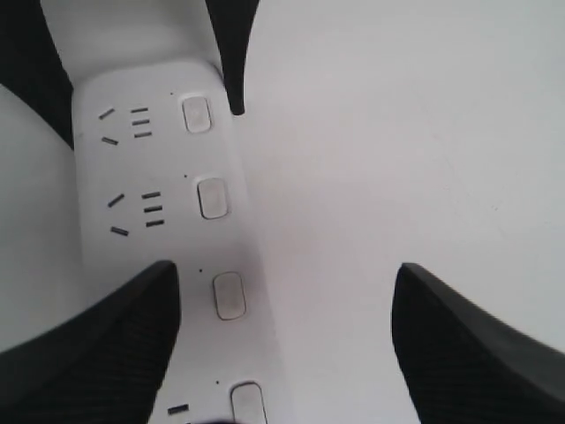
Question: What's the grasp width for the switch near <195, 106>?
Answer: 11 mm

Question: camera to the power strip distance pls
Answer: 187 mm

